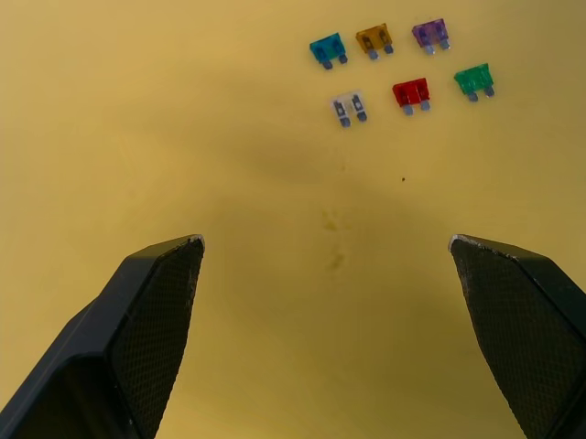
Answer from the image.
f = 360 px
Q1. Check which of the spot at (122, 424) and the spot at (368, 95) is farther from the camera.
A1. The spot at (368, 95).

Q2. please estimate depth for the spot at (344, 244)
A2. 15.0 centimetres.

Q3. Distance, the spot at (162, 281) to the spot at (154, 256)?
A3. 0.6 centimetres.

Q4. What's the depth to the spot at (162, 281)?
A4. 7.3 centimetres.

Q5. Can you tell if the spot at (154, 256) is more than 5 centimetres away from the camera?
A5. Yes.

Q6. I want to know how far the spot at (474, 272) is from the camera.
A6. 9.2 centimetres.

